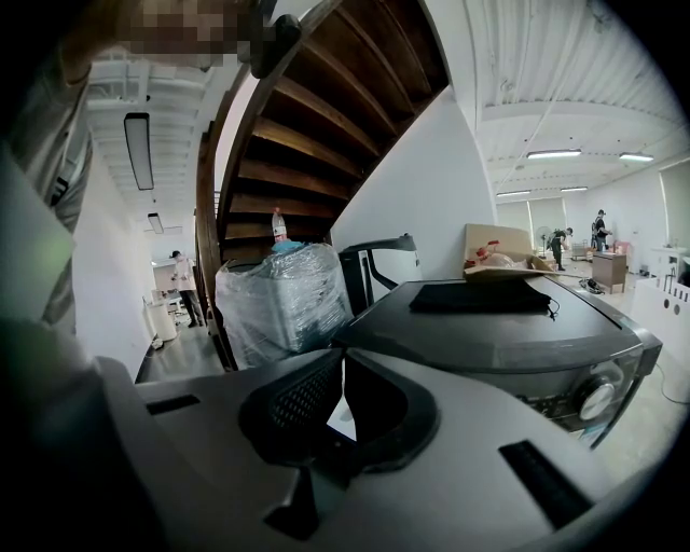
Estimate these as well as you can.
**Question:** What depth would a depth sensor at the camera report for point <413, 221>?
**Answer:** 147.0 centimetres

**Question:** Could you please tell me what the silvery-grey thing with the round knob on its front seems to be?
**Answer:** It looks like a front-panelled household appliance, possibly a washing machine or dryer.

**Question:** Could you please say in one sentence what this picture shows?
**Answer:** It is a wide-angle view of a bright white indoor space with a curved staircase, some wrapped and boxed items, and a few people in the background.

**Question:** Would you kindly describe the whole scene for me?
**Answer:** The view is through a round fisheye lens, with a grey and black device in the foreground and a large grey appliance behind it. Dark wooden stairs curve overhead beside something wrapped in clear plastic with a bottle on top. Farther back, people are standing in white-walled areas lit by ceiling lights.

**Question:** How far does point <419, 347> lie from the point of view of this shot?
**Answer:** 24.7 centimetres

**Question:** Camera distance of the dark cloth near <486, 298>?
**Answer:** 35.1 centimetres

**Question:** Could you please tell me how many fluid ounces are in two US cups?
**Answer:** 16 fluid ounces

